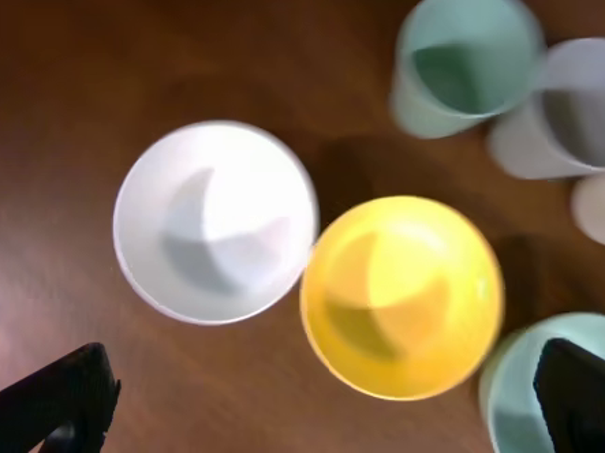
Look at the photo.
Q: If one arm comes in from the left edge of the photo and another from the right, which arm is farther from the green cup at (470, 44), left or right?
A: left
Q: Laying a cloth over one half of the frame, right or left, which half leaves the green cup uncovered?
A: left
